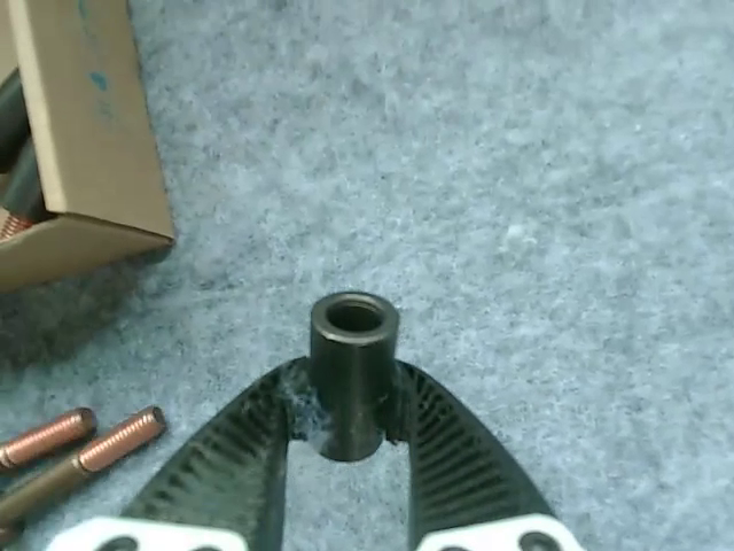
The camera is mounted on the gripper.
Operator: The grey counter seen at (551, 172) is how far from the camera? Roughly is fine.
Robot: That's 15 centimeters.
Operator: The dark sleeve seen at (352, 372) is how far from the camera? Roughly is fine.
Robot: That's 10 centimeters.
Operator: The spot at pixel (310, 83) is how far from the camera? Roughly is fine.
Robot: That's 17 centimeters.
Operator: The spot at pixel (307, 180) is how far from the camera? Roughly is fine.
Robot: That's 17 centimeters.
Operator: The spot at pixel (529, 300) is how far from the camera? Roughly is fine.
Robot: That's 15 centimeters.
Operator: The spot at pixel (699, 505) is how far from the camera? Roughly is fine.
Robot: That's 14 centimeters.
